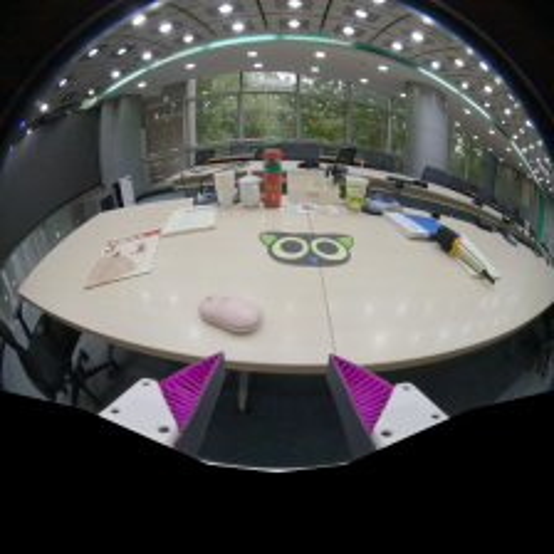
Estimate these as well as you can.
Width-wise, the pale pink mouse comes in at 2 inches.
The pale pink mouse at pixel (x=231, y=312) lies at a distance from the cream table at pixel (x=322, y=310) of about 6 inches.
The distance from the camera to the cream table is 14 inches.
